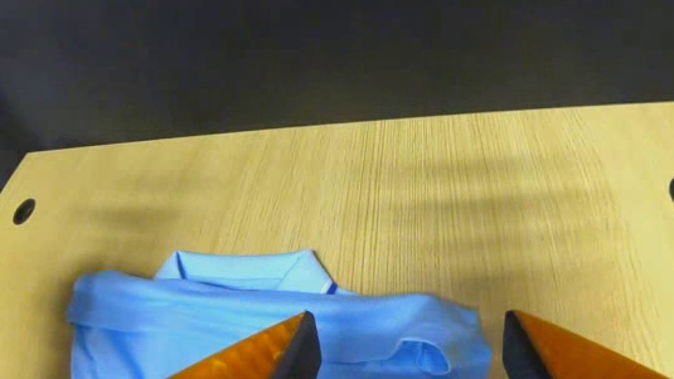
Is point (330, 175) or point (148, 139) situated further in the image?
point (148, 139)

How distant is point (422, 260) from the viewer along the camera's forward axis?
0.28 metres

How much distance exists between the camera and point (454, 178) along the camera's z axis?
1.053ft

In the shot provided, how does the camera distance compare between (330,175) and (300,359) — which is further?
(330,175)

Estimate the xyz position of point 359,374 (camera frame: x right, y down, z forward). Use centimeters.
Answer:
(0.9, 12.8, 22.1)

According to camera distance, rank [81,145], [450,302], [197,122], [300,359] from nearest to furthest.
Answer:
[300,359] < [450,302] < [197,122] < [81,145]

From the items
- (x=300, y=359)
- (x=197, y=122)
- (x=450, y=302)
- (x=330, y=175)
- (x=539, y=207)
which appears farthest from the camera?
(x=197, y=122)

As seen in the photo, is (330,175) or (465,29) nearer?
(465,29)

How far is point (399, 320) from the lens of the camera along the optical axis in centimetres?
23.9

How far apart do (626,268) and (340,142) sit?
0.28 metres

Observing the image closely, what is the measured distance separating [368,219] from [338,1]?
190 millimetres

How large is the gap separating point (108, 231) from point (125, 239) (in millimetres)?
34

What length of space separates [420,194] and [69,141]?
0.51 m

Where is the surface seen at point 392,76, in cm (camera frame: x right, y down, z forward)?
(4.6, -11.1, 33.3)

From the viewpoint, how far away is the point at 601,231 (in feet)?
0.81

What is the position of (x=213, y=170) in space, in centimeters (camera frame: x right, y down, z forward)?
(-12.8, -2.0, 40.4)

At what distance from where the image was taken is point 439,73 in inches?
12.65

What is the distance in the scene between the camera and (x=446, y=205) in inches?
11.94

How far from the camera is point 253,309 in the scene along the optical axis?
268 mm

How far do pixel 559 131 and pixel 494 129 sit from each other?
63 mm

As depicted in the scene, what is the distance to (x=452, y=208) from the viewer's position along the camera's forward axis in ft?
0.98

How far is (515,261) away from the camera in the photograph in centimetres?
25.4

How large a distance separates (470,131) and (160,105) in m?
0.33
